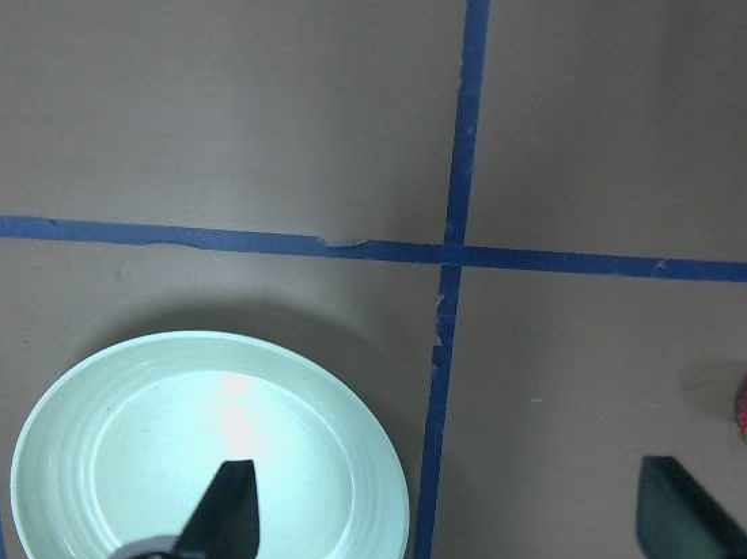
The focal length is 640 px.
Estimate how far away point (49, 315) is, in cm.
30.8
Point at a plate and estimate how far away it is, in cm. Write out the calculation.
Location: (122, 447)
Endpoints: (21, 436), (407, 525)
Apparent size = √((407 - 21)² + (525 - 436)²) = 396 px
Physical size ≈ 19.0 cm
Distance = focal length × physical size / apparent size = 640 × 19.0 / 396 = 30.7 cm
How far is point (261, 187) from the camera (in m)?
0.29
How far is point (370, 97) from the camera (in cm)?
27.7
